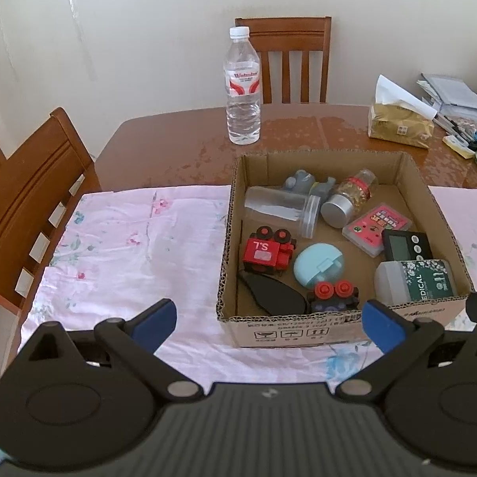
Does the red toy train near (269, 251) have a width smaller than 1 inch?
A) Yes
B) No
B)

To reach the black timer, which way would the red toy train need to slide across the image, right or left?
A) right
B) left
A)

